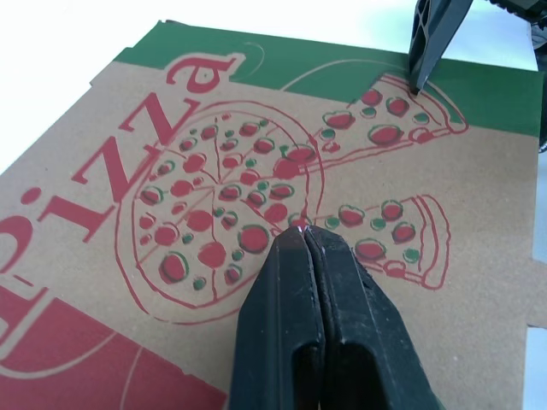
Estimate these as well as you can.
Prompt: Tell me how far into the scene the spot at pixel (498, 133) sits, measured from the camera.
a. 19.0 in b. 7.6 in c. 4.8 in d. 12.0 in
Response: c.

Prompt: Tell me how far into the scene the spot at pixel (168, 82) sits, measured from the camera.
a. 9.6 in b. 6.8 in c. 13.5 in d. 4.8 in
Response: b.

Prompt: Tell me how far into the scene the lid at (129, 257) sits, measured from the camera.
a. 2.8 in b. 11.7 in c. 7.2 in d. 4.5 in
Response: d.

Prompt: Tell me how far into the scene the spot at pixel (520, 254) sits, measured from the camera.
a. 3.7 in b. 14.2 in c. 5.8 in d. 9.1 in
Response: a.

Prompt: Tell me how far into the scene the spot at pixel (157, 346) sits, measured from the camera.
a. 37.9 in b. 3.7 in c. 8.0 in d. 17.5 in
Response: b.

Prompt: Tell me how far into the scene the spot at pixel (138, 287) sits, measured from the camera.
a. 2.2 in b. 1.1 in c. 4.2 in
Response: c.

